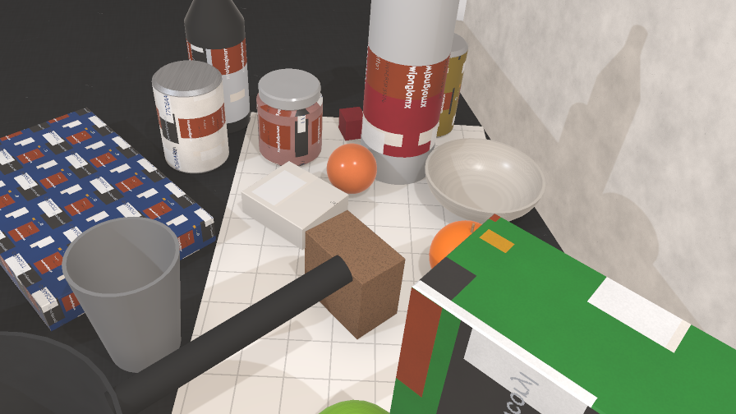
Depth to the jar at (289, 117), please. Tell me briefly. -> Estimated at 69.4 cm.
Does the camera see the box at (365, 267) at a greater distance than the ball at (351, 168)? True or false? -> False.
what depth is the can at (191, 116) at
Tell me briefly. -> I'd estimate 67.5 cm.
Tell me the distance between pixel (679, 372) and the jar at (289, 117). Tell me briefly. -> I'd say 53.6 cm.
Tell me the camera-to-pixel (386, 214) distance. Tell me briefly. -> The depth is 69.6 cm.
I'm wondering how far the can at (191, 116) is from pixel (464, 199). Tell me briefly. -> Close to 31.5 cm.
